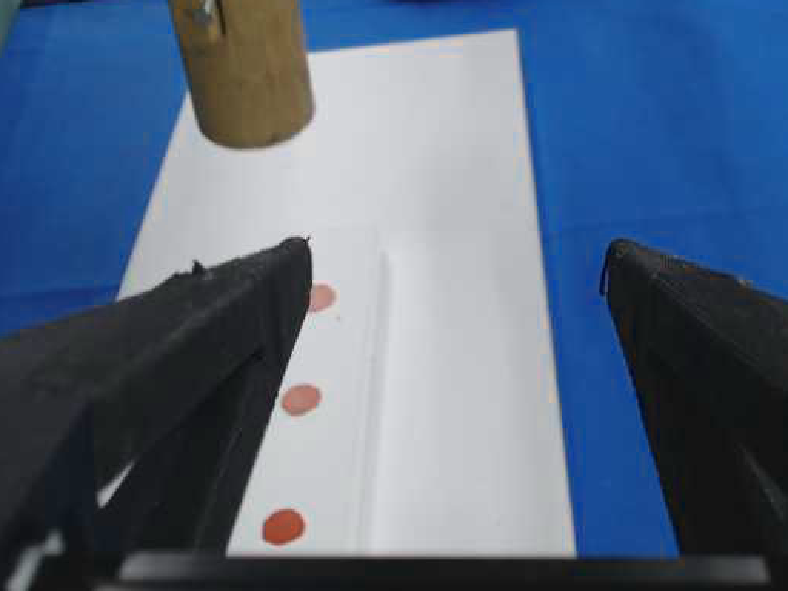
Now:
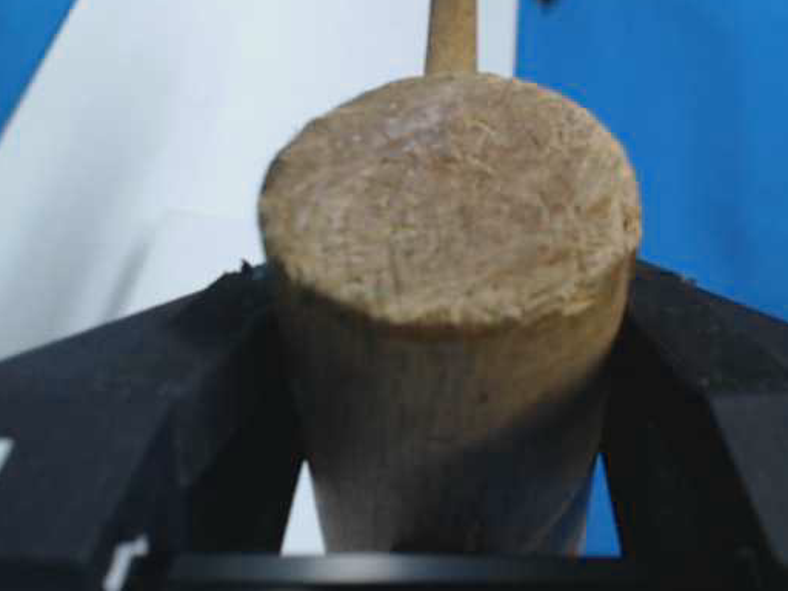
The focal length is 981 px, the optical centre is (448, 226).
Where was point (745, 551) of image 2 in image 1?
on the gripper
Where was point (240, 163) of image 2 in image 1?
[320, 203]
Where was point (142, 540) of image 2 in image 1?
on the gripper
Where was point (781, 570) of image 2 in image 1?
on the gripper
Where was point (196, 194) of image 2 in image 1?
[290, 230]
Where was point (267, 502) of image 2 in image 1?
on the gripper
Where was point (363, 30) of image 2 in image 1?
[399, 92]
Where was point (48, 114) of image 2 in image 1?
[169, 199]
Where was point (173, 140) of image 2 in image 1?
[266, 198]
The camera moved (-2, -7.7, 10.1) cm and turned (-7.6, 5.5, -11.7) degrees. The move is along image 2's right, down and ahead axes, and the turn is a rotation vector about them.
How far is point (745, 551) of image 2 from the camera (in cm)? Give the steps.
Match in image 1: it moves with the camera, so can't triangulate
Depth by eye: about 8.5 cm
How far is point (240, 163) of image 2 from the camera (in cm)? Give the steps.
Match in image 1: (320, 203)
Lens distortion: small
Without the rotation = (320, 203) rotated by (7.6, -5.5, 11.7) degrees = (242, 35)
Parallax in y = 35 - 163 = -128 px
Pixels from centre = 35 - 226 = -191 px
Depth = (focal length * move down - pixels from centre * move ahead) / parallax = (981 * (-7.7) - (-191) * 10.1) / (-128) = (-7553.7 - (-1929.1)) / (-128) = -5624.6 / (-128) = 43.9 cm
